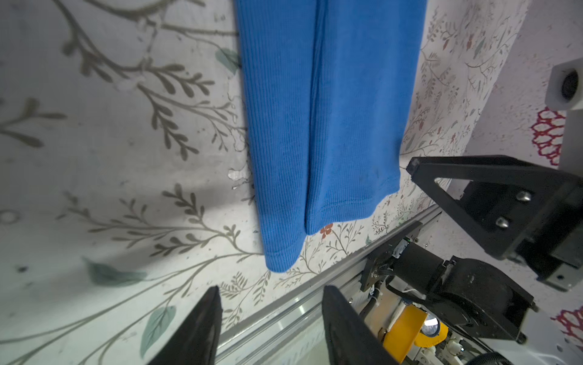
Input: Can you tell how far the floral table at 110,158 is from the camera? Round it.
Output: ~3 in
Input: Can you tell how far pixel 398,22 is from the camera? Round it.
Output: ~5 in
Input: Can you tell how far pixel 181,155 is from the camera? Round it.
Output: ~4 in
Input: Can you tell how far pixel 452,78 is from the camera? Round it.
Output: ~10 in
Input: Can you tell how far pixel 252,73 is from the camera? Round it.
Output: ~4 in
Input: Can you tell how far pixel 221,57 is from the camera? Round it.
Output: ~3 in
